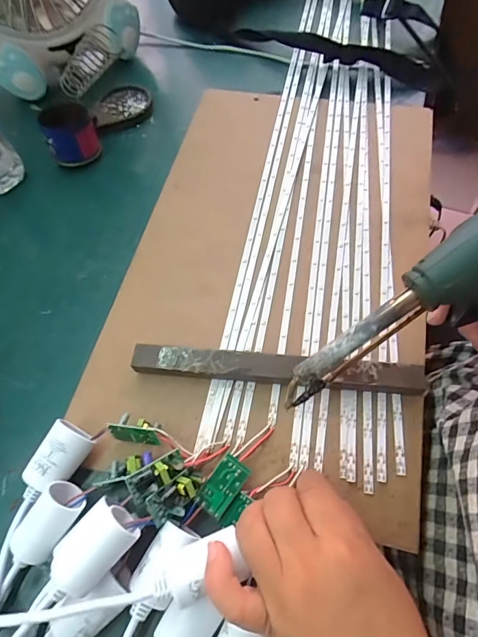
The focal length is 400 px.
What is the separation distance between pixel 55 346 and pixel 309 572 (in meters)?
0.261

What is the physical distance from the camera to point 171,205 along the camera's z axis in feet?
1.290

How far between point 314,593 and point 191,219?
30.8 centimetres

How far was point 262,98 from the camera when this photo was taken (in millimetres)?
446

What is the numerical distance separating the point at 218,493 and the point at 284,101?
397 millimetres

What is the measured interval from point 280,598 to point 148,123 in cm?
46.1

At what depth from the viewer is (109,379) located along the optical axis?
12.44 inches

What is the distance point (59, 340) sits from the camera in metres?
0.345

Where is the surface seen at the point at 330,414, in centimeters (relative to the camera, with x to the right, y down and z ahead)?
(6.8, 7.2, 29.7)

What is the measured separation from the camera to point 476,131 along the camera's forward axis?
1.065m

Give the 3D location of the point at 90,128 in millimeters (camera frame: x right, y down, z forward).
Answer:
(-161, -205, 430)

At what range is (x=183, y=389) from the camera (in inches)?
12.46

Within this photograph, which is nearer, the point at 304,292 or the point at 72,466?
the point at 72,466

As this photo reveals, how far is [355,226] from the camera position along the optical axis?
369 millimetres

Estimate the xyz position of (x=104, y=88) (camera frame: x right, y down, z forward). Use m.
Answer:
(-0.175, -0.298, 0.517)

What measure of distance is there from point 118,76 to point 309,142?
0.283 metres

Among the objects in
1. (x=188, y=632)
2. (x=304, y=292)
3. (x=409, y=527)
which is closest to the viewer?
(x=188, y=632)

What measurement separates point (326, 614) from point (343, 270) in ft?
0.809

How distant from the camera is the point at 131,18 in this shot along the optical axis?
480 millimetres

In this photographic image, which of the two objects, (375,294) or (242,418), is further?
(375,294)

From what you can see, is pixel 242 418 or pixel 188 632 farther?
pixel 242 418

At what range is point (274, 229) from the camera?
374mm

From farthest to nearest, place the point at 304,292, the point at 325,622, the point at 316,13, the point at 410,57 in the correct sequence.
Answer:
the point at 316,13 > the point at 410,57 > the point at 304,292 > the point at 325,622
